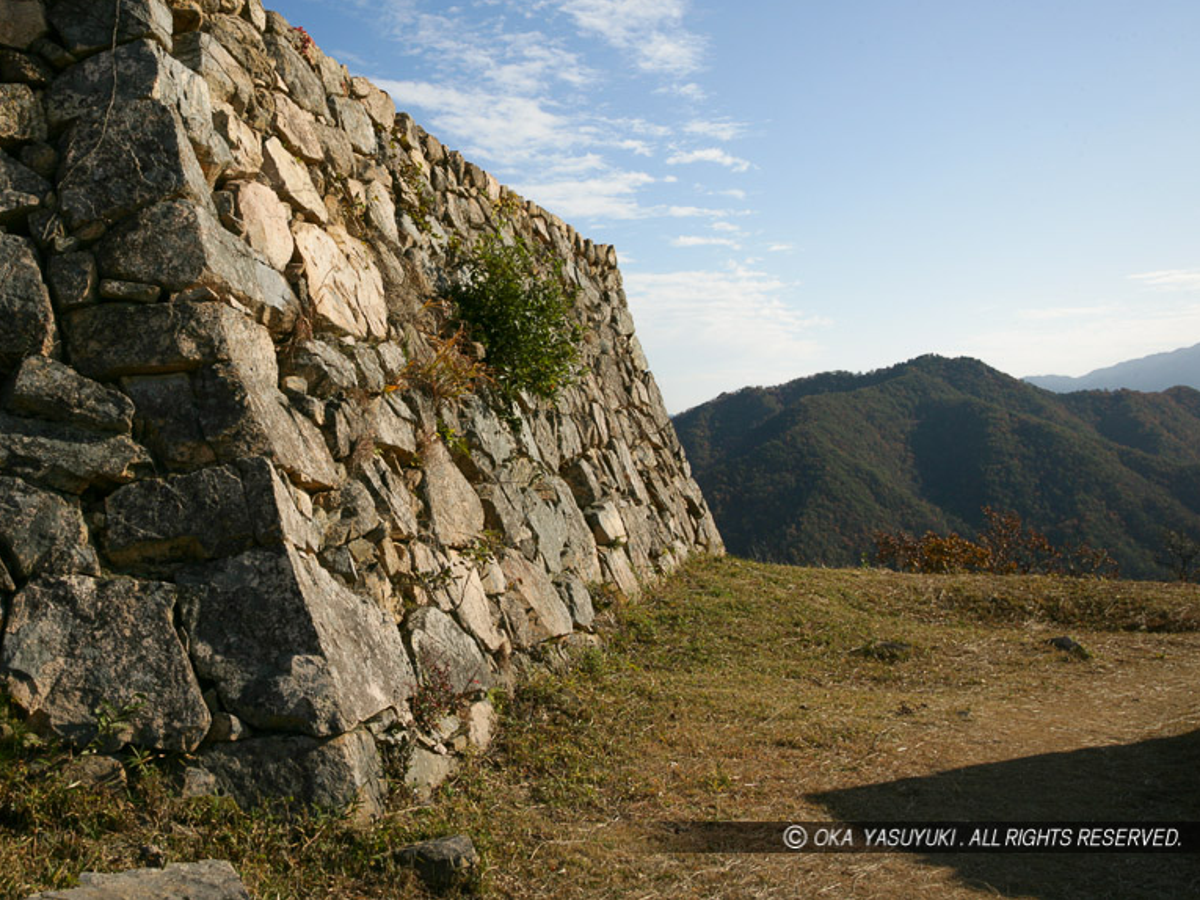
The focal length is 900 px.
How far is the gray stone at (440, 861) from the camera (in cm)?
398.4
